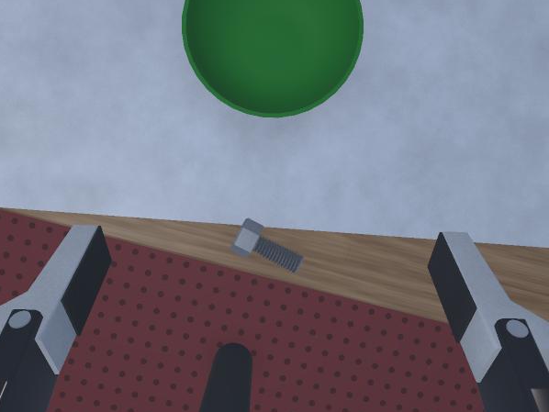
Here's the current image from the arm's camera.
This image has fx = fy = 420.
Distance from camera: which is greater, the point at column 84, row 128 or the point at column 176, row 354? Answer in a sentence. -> Comparing the point at column 176, row 354 and the point at column 84, row 128, the more distant object is the point at column 176, row 354.
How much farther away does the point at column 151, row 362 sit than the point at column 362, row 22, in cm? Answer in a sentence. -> From the camera, the point at column 151, row 362 is more distant than the point at column 362, row 22 by 68cm.
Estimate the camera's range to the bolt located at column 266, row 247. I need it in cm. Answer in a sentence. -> From the viewpoint of this photo, the bolt located at column 266, row 247 is 32cm away.
